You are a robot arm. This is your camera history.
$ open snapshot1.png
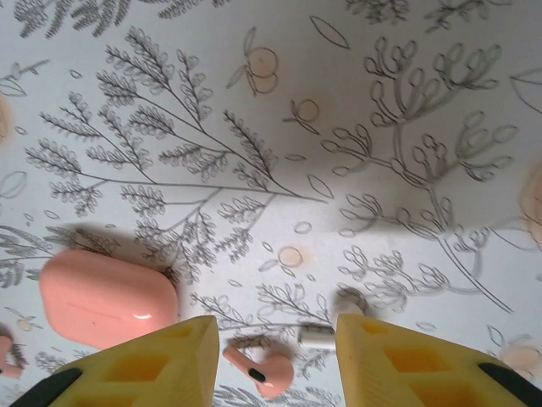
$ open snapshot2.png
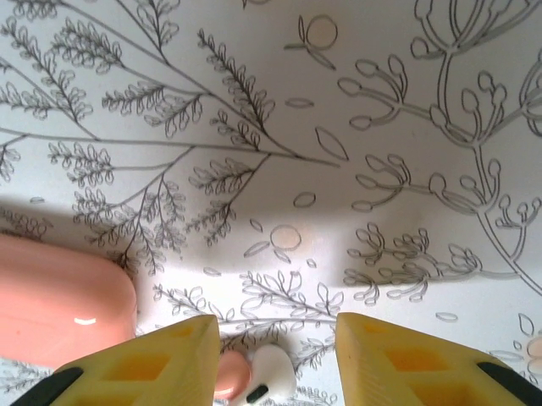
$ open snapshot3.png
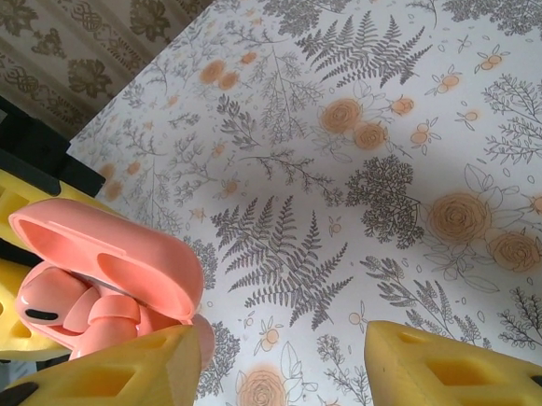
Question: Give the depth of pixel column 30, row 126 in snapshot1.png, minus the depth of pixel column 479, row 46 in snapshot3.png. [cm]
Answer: -18.3 cm.

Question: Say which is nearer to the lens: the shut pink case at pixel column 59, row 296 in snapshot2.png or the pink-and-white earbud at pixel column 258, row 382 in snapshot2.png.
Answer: The shut pink case.

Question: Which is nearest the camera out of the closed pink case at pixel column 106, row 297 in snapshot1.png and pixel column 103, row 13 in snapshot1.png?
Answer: Pixel column 103, row 13 in snapshot1.png.

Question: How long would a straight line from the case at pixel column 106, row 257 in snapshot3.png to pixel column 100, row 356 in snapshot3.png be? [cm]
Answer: 3.7 cm.

